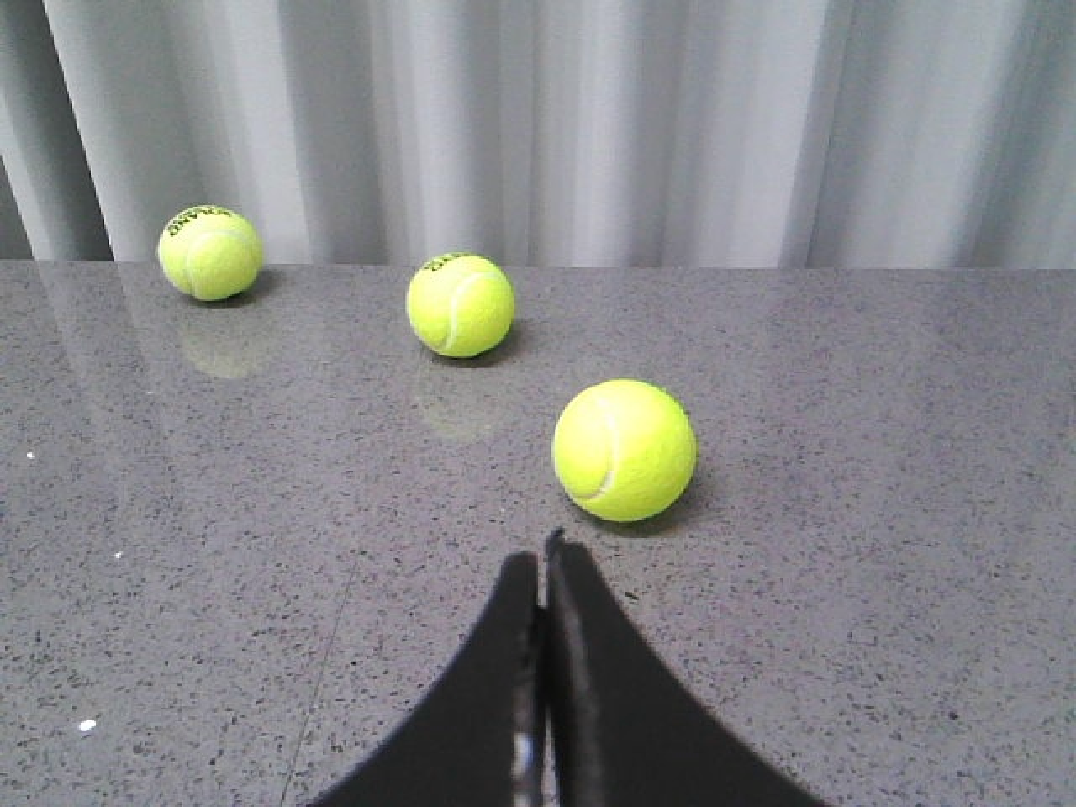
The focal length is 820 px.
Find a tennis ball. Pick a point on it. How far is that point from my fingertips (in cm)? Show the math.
Where the fingertips would meet: at (549, 609), depth ~ 11.7 cm
Tennis ball: at (626, 449), depth ~ 36.2 cm
Forward = object depth - fingertip depth = 36.2 - 11.7 = 24.5 cm
Right of the fingertips ~ 3.5 cm
Down from the fingertips ~ -0.4 cm
Distance = sqrt(forward**2 + right**2 + down**2) = sqrt(24.5**2 + 3.5**2 + (-0.4)**2) = 24.8 cm
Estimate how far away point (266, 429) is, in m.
0.469
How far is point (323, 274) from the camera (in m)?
0.675
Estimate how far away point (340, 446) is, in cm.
45.3
